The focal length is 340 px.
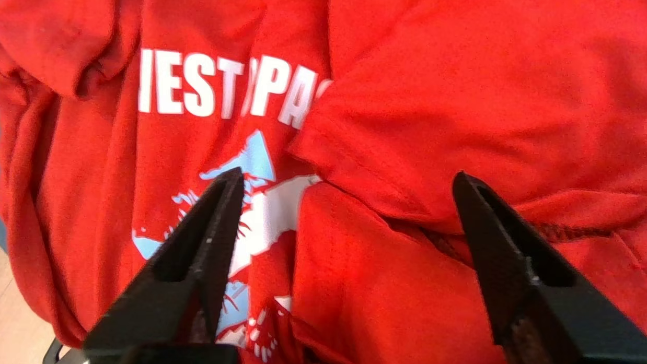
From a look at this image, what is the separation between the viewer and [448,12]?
5.70 inches

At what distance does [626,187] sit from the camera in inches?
5.38

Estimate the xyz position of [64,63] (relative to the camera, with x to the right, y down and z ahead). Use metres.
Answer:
(-0.124, -0.057, 0.159)

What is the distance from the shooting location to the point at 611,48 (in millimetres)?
138

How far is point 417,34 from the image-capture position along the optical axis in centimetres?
14.7

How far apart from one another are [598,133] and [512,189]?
0.136ft

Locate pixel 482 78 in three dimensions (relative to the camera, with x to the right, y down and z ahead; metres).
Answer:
(0.067, -0.044, 0.143)

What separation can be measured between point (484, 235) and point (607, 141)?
93mm

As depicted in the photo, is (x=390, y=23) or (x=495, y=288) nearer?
(x=495, y=288)

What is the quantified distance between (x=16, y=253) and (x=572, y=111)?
284 mm

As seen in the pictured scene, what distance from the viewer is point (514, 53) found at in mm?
142

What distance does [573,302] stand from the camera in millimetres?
67

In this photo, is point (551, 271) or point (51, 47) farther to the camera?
point (51, 47)

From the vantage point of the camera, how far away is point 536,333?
70mm

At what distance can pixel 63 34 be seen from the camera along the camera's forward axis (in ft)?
0.535

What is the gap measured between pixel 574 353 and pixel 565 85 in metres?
0.120

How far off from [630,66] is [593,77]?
0.047ft

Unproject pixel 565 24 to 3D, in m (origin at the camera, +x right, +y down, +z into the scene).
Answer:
(0.101, -0.065, 0.139)

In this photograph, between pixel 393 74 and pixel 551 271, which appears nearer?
pixel 551 271

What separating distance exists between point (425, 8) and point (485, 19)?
0.084 feet

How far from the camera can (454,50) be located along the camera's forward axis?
0.145 metres
